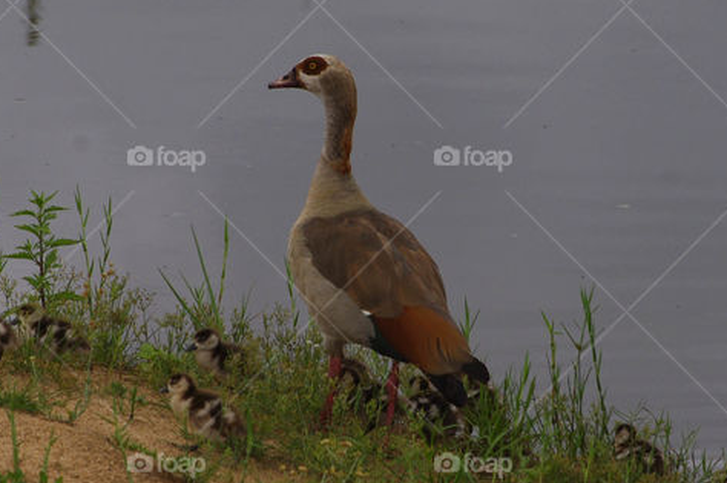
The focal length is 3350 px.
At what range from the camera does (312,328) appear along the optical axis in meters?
15.2

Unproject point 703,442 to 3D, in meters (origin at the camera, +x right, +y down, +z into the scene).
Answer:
(1.48, 0.88, 14.59)

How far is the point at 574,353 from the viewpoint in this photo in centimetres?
1513

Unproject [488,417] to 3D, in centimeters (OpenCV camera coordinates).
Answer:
(52, 73, 1388)

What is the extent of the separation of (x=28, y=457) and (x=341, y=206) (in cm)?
406

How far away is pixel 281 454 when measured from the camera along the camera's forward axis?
42.3ft

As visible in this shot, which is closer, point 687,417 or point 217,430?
point 217,430

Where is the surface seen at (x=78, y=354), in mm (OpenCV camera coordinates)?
(-1213, 484, 14316)

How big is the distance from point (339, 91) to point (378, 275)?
1844 millimetres

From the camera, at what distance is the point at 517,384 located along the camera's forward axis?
14.3m

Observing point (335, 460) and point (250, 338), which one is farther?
point (250, 338)

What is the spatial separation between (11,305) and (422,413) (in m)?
2.08

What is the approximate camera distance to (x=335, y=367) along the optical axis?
14.1 metres

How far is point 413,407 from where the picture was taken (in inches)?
564

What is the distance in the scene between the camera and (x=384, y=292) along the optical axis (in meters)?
13.8

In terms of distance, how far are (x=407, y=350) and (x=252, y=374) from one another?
1.07m

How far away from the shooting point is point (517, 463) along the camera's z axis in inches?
530

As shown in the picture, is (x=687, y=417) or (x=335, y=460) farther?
(x=687, y=417)

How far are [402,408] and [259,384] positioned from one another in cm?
74

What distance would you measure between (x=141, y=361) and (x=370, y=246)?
3.73 ft

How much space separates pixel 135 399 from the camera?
13.5m
